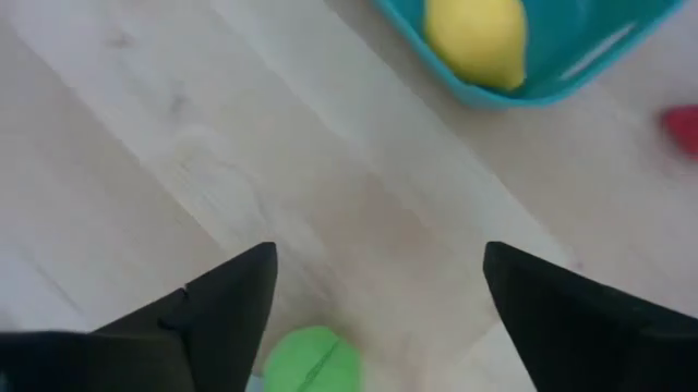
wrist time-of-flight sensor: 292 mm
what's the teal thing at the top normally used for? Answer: holding things
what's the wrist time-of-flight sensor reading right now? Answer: 292 mm
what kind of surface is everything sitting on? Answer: it's a pale surface that looks like wood planks.
The surface at (317, 38) is how far from the camera? Answer: 19.1 cm
How far back from the lens is the point at pixel (311, 359)? Answer: 17.7 cm
Compare the depth of the surface at (552, 212) and the surface at (551, 354); which is closer to the camera? Answer: The surface at (551, 354)
Is the surface at (345, 195) nearer to the point the photo was taken from than the surface at (472, 27)? Answer: No
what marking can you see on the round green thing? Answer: a thin dark line across it
